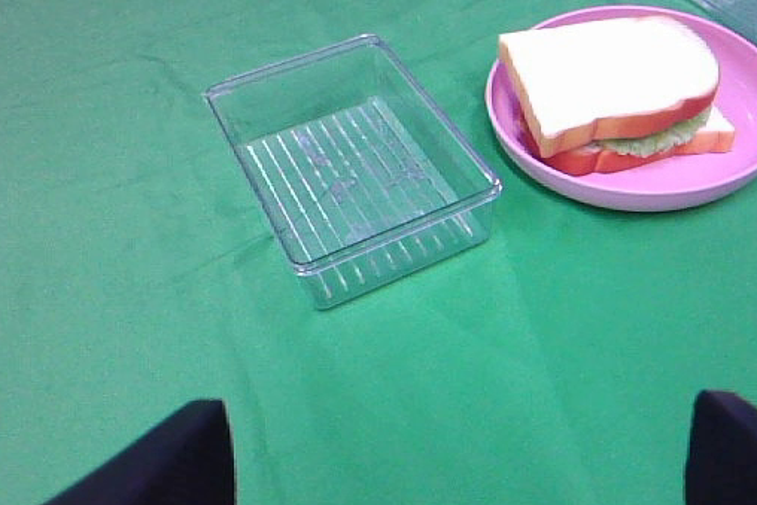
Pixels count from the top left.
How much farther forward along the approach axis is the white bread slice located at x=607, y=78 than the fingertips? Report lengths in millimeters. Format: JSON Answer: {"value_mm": 398}
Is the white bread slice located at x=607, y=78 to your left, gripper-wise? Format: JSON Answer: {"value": false}
